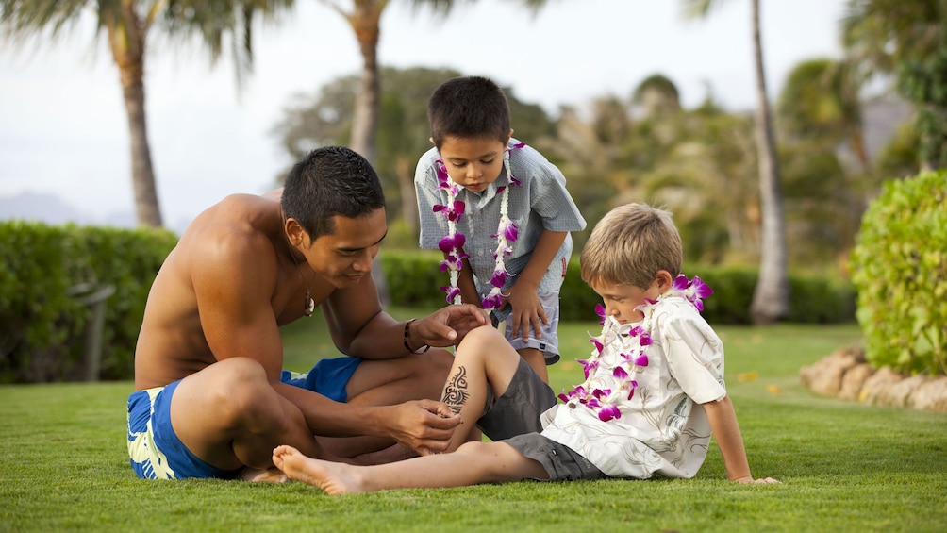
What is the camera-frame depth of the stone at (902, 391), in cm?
614.8
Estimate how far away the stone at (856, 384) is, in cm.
691.0
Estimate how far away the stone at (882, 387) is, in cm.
650.0
